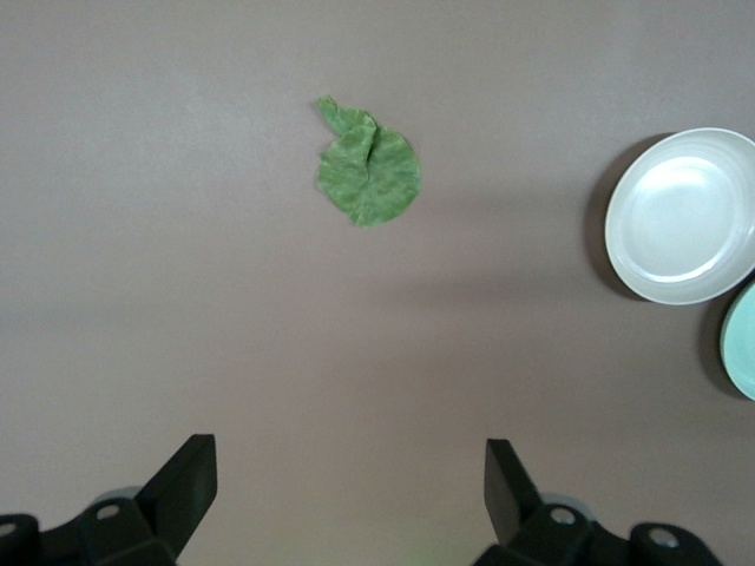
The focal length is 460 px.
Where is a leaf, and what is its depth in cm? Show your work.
Pixel: (368, 173)
Opposite edges: (367, 225), (369, 115)
Span in the image = √((369 - 367)² + (225 - 115)²) = 110 px
Physical span ≈ 11.9 cm
Depth = focal length · physical span / span in the image = 460 · 11.9 / 110 = 49.8 cm
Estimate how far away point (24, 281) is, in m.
0.522
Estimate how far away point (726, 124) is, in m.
0.507
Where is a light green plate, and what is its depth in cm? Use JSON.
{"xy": [737, 335], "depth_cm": 55.9}
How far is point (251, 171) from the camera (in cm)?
50.3
